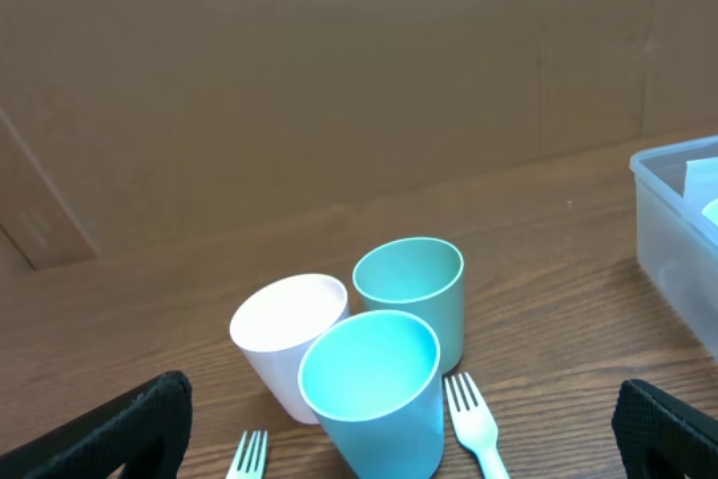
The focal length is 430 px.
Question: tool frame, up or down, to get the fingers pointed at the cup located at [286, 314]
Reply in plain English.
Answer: In the gripper's frame, pointing straight at the cup located at [286, 314] requires the gripper to move down.

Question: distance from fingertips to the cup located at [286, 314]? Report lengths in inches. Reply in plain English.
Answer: The cup located at [286, 314] is located 8.8 inches from the end effector's fingertips.

